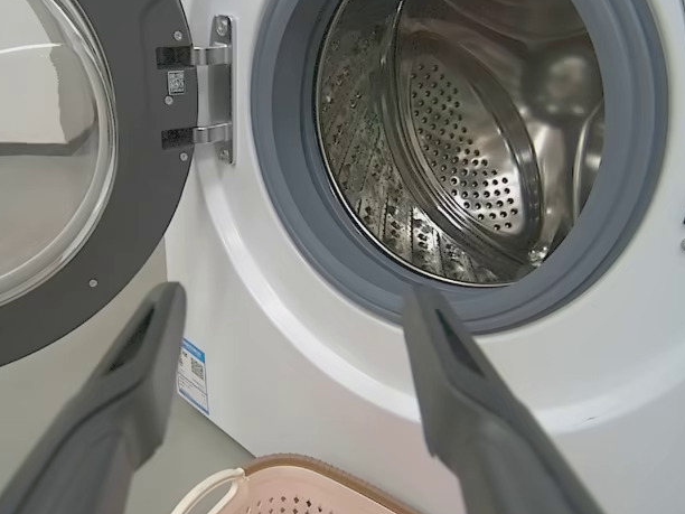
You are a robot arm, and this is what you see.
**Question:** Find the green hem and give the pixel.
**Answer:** green hem not found

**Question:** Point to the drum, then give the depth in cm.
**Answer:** 469,121, 77 centimetres

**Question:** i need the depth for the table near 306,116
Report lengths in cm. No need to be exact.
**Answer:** table not found

